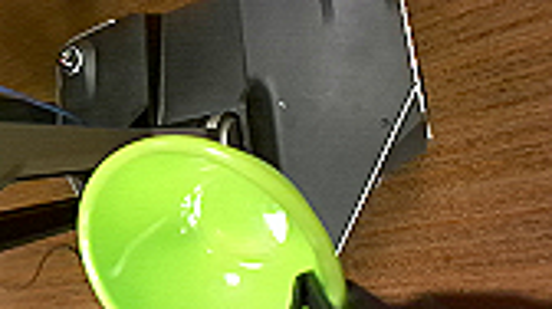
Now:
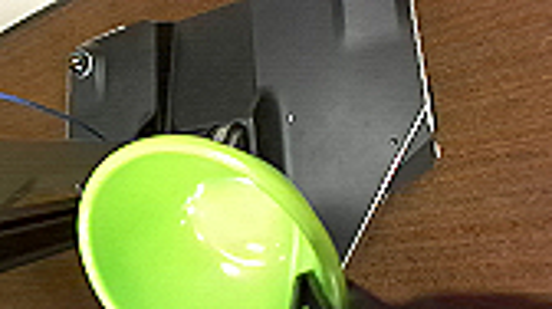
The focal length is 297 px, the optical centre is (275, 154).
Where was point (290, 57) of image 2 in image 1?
[280, 44]
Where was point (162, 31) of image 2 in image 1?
[151, 22]
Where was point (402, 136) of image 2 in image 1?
[392, 119]
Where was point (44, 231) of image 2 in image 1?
[37, 219]
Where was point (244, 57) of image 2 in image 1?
[234, 46]
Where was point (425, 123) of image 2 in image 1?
[415, 103]
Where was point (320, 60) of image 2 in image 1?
[310, 46]
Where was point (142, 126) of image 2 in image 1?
[135, 119]
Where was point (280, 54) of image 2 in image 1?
[270, 41]
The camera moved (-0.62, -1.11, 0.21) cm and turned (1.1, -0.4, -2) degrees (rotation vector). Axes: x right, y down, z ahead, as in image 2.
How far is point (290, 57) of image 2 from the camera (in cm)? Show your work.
Match in image 1: (280, 44)
Lens distortion: small
With the camera's turn undone = (280, 44) rotated by (-1.1, 0.4, 2) degrees = (286, 51)
Shift in y = 51 − 57 = -6 px, too small to triangulate
Depth ≈ 43.7 cm
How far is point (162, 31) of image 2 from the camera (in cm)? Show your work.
Match in image 1: (151, 22)
Lens distortion: small
With the camera's turn undone = (151, 22) rotated by (-1.1, 0.4, 2) degrees = (159, 25)
Shift in y = 25 − 31 = -6 px, too small to triangulate
Depth ≈ 55.7 cm
